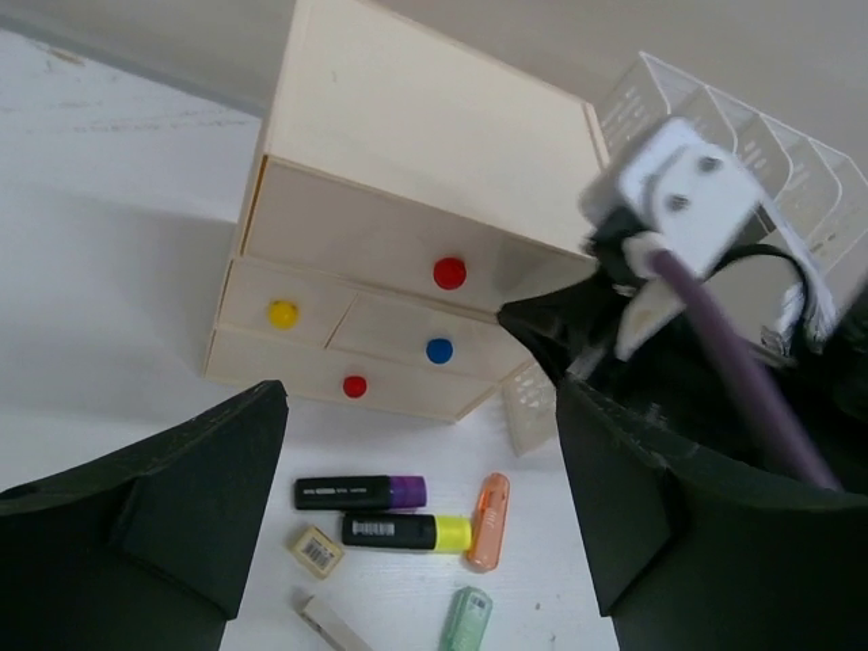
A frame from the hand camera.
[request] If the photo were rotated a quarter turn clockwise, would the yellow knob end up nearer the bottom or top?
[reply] Top
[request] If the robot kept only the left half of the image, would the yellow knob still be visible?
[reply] Yes
